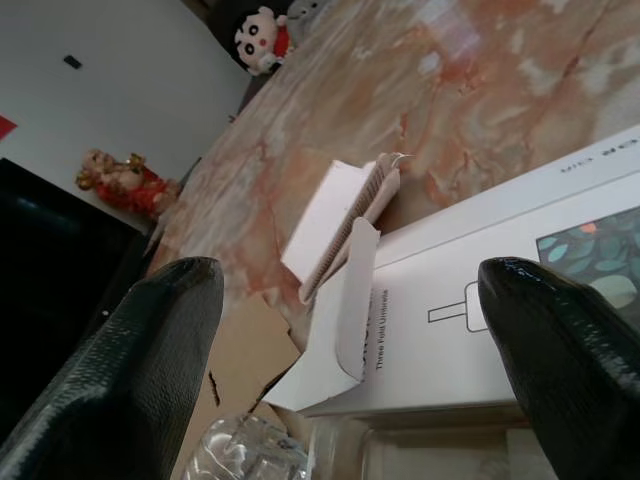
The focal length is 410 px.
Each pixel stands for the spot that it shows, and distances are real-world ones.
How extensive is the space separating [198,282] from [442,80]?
262 mm

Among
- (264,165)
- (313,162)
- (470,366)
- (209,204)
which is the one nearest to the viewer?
(470,366)

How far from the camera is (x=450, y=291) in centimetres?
13.2

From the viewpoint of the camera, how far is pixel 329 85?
1.593 feet

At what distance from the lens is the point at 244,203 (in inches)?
19.20

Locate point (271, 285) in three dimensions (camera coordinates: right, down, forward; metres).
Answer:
(-0.038, 0.036, 0.317)

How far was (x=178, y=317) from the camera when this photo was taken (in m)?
0.073

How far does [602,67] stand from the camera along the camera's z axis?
0.186 m

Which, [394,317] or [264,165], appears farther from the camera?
[264,165]

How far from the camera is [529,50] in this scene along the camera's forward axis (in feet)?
0.761

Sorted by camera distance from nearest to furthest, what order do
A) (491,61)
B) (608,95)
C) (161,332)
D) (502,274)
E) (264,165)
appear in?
(161,332) → (502,274) → (608,95) → (491,61) → (264,165)

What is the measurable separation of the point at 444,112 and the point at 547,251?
17.0 centimetres

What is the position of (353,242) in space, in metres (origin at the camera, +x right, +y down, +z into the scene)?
(0.012, 0.001, 0.144)

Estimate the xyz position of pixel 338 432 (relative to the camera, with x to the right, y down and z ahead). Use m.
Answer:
(0.008, 0.086, 0.180)

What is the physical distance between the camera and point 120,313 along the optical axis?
2.71 inches

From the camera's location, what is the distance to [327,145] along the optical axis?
0.389 meters

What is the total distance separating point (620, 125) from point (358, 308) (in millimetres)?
133

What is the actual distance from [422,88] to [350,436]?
0.247m

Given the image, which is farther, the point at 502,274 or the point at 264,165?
the point at 264,165

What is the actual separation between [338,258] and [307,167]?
213 millimetres

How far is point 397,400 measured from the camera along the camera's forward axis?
0.122 metres

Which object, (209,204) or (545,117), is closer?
(545,117)

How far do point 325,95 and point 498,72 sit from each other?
26.4 centimetres
